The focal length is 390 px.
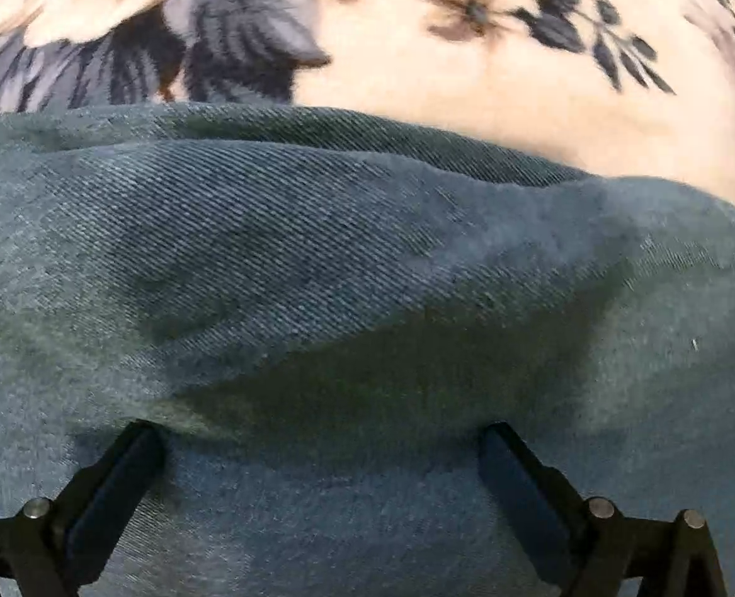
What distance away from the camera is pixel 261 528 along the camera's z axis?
94 mm

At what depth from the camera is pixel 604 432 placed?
11.1 cm

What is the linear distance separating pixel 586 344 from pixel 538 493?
0.168ft

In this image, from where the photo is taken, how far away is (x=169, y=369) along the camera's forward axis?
0.271ft

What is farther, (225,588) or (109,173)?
(225,588)

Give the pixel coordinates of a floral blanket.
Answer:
(442,55)

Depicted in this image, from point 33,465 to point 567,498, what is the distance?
0.149 meters

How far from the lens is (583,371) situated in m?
0.106

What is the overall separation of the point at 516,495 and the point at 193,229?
99 mm

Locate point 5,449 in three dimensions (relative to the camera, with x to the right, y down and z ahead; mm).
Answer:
(-114, 49, 73)

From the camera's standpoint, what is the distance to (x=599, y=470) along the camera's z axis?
112mm

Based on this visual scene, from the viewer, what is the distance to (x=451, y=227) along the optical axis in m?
0.086

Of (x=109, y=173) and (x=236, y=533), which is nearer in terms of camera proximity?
(x=109, y=173)

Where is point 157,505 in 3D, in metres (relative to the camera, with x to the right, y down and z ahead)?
(-0.061, 0.062, 0.089)

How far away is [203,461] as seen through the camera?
0.091m

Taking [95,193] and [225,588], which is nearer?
[95,193]

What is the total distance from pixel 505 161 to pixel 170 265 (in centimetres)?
9.0

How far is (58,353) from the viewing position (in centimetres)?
7.7
